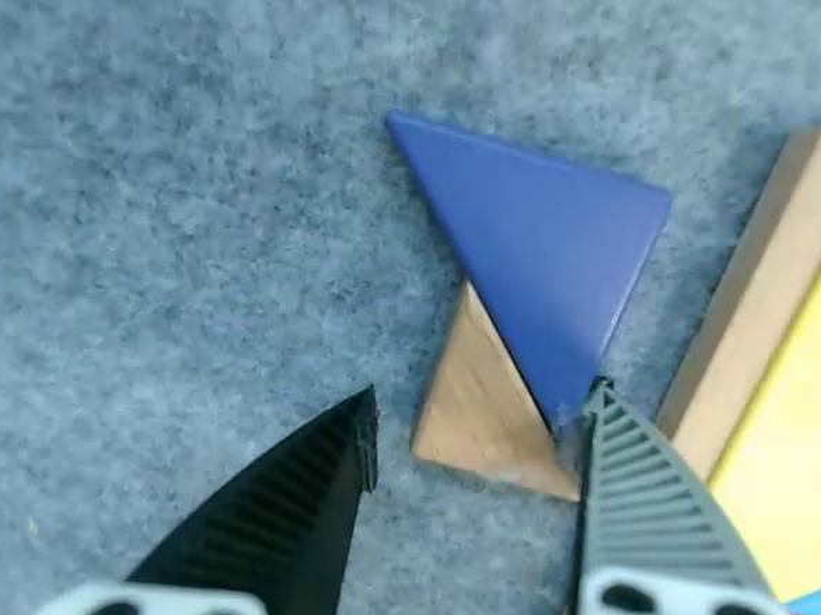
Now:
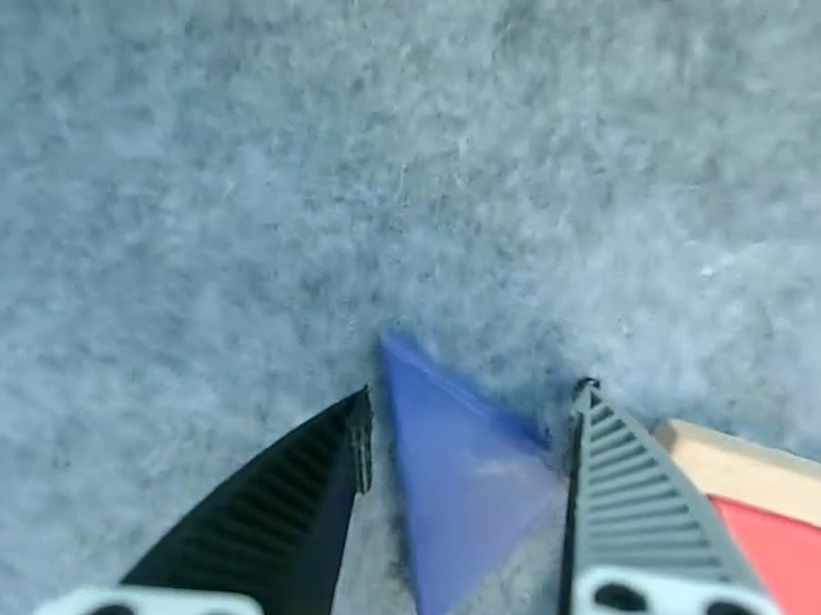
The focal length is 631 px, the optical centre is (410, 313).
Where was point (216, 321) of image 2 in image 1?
[257, 24]
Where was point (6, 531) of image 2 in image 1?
[26, 309]
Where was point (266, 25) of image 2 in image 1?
out of view
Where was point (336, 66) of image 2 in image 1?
out of view
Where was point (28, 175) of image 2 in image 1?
out of view
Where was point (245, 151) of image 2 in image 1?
out of view
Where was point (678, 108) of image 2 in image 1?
out of view
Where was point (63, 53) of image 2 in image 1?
out of view
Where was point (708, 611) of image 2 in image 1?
on the gripper
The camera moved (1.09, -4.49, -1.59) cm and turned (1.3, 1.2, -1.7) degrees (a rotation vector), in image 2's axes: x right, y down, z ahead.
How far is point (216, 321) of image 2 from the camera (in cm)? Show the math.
Same point in image 1: (257, 24)
Lens distortion: small
Without the rotation = (257, 24) rotated by (-1.3, -1.2, 1.7) degrees = (253, 35)
Shift in y = 35 - 321 = -286 px
Pixels from centre = 35 - 313 = -278 px
Depth = (focal length · move down - pixels from centre · move ahead) / shift = (631 · (-4.49) - (-278) · (-1.59)) / (-286) = (-2833.19 - 442.02) / (-286) = -3275.21 / (-286) = 11.5 cm
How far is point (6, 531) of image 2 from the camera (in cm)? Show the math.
Same point in image 1: (26, 309)
Lens distortion: small
Without the rotation = (26, 309) rotated by (-1.3, -1.2, 1.7) degrees = (8, 312)
Shift in y = 312 - 531 = -219 px
Pixels from centre = 312 - 313 = -1 px
Depth = (focal length · move down - pixels from centre · move ahead) / shift = (631 · (-4.49) - (-1) · (-1.59)) / (-219) = (-2833.19 - 1.59) / (-219) = -2834.78 / (-219) = 12.9 cm
